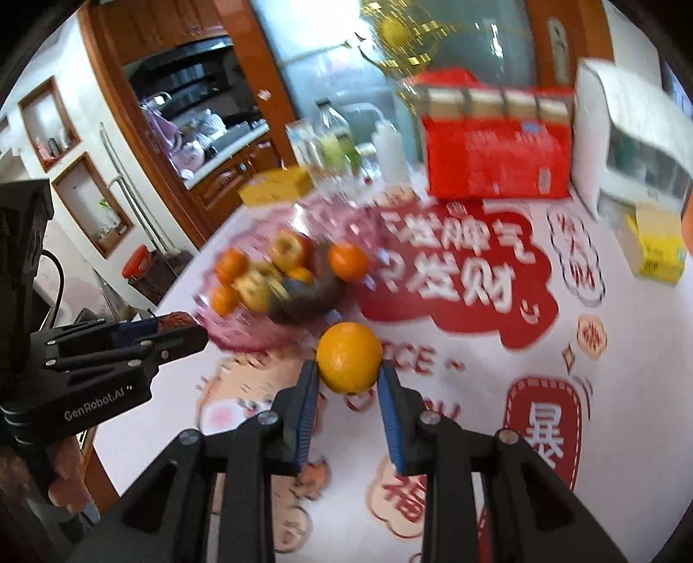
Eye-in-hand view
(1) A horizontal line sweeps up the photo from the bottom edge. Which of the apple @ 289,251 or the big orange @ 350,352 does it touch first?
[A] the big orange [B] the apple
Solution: A
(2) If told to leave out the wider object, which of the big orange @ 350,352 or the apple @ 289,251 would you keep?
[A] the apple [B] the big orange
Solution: B
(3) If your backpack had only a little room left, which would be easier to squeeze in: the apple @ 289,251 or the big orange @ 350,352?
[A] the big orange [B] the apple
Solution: A
